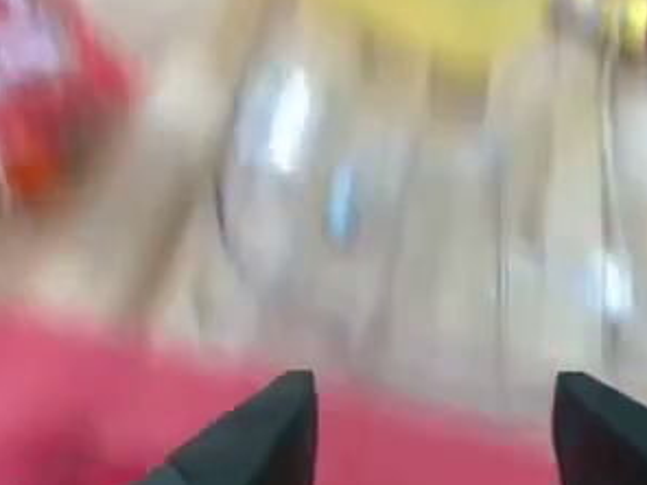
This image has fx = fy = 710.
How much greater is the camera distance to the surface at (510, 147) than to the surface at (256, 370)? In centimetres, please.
14.0 cm
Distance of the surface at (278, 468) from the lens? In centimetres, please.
7.7 cm
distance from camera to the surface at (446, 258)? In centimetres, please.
36.6 cm
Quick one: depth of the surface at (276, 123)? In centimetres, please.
37.4 cm
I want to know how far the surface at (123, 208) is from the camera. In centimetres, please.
31.5 cm
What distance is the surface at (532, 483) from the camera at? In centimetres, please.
31.0 cm
